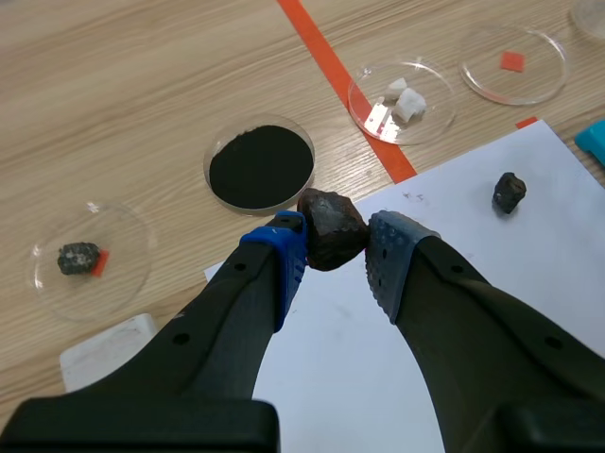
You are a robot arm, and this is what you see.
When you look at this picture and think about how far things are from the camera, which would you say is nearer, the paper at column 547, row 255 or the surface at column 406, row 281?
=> the surface at column 406, row 281
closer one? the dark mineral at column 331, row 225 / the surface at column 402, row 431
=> the dark mineral at column 331, row 225
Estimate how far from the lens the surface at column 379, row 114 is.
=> about 0.314 m
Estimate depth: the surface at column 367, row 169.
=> about 0.296 m
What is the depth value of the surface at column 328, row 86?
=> about 0.331 m
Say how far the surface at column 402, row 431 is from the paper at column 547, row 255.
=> about 0.158 m
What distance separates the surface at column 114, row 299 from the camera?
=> about 0.265 m
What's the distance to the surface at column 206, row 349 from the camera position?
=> about 0.072 m
